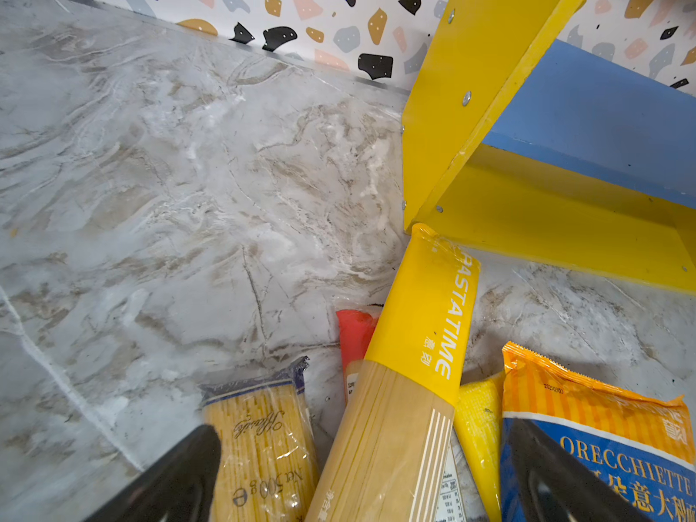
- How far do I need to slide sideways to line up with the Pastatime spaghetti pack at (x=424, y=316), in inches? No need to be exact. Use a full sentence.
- The sideways correction needed to align the end effector with the Pastatime spaghetti pack at (x=424, y=316) is 2 inches to the right.
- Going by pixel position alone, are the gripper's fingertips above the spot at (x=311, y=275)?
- No.
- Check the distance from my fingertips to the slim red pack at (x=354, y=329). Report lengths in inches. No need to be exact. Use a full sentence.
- The slim red pack at (x=354, y=329) is located 7 inches from the end effector's fingertips.
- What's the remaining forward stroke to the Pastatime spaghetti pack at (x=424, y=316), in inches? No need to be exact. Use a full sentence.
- The along-axis distance from the fingertips to the Pastatime spaghetti pack at (x=424, y=316) works out to 6 inches.
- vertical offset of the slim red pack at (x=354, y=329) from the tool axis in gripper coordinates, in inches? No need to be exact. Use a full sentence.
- The TCP, moving up or down in the gripper's frame to center on the slim red pack at (x=354, y=329), needs to go 3 inches down.
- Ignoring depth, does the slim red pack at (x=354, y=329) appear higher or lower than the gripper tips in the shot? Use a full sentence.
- In the shot, the slim red pack at (x=354, y=329) appears higher than the gripper tips.
